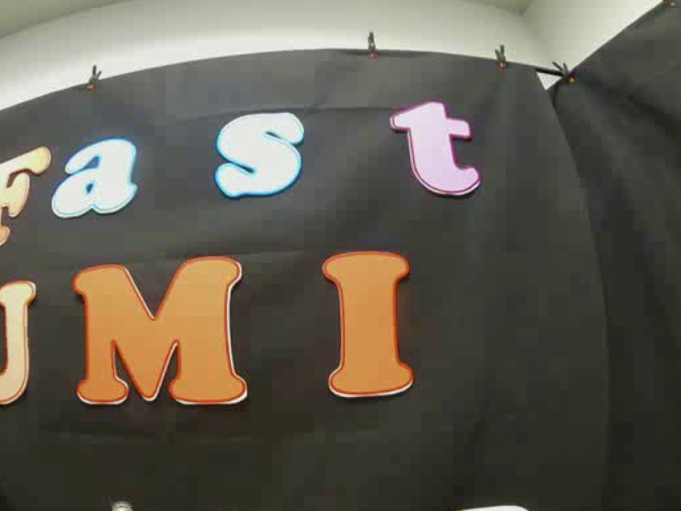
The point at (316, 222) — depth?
34.2 in
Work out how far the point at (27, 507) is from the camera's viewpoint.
24.1 in
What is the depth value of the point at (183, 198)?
34.4 in
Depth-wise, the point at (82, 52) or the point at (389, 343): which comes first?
the point at (389, 343)
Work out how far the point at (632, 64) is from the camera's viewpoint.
30.7 in
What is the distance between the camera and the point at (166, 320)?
30.6 in
